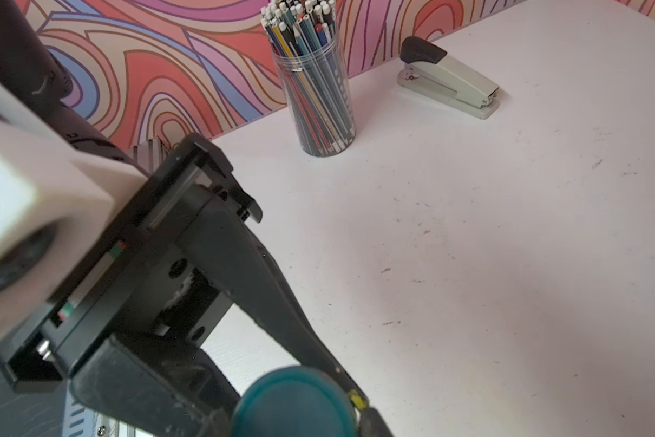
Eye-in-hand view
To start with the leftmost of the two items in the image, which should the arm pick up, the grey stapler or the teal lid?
the teal lid

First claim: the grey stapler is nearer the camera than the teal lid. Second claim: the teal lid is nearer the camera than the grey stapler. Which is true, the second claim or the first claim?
the second claim

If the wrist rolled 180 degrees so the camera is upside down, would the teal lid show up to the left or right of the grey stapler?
right

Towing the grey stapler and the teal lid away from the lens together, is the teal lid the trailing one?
yes

